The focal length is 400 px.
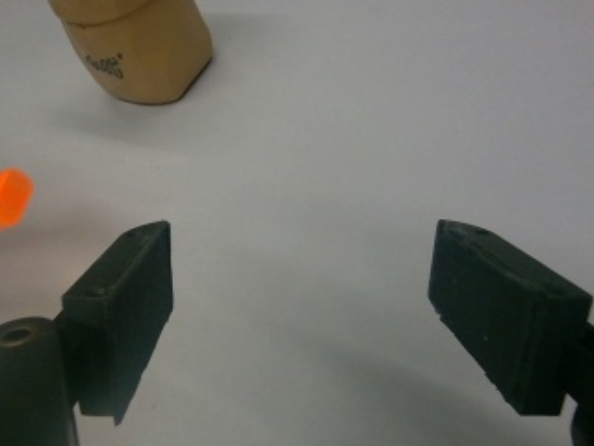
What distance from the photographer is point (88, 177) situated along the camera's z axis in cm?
22.6

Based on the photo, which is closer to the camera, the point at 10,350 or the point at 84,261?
the point at 10,350

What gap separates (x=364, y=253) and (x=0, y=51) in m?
0.40

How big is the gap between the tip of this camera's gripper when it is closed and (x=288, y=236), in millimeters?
62

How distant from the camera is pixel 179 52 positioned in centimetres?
22.7

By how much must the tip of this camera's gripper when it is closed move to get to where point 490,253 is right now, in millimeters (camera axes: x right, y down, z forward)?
(39, 0, -28)

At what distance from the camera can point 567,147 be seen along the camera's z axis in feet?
0.56

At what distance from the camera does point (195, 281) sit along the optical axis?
17.2 cm

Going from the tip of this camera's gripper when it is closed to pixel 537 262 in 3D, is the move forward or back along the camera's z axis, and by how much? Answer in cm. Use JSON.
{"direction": "back", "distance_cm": 3.2}

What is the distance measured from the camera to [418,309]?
0.15 metres

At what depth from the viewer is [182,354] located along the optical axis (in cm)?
15.5

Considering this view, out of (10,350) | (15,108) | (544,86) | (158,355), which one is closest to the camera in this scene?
(10,350)

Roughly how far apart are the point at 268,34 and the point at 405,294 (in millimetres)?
196

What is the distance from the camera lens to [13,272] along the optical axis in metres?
0.20

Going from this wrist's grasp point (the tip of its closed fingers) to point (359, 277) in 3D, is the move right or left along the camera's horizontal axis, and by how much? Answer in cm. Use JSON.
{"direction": "right", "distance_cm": 2.4}

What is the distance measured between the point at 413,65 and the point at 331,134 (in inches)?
2.34

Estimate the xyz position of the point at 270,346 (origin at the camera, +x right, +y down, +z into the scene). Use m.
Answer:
(-0.010, 0.046, 0.150)

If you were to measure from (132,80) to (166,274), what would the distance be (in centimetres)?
17.8

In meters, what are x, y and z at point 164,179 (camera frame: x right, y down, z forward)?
(-0.071, -0.023, 0.211)

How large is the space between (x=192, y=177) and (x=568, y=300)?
17.4 centimetres

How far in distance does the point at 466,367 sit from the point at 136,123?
0.22 metres

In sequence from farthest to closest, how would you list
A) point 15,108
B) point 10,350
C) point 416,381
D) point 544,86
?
point 15,108, point 544,86, point 416,381, point 10,350

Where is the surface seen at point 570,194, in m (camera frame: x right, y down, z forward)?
(0.102, -0.011, 0.158)

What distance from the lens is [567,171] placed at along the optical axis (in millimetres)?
163

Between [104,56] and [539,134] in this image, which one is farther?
[104,56]

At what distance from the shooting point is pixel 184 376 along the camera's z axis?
151mm

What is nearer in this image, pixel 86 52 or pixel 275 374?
pixel 275 374
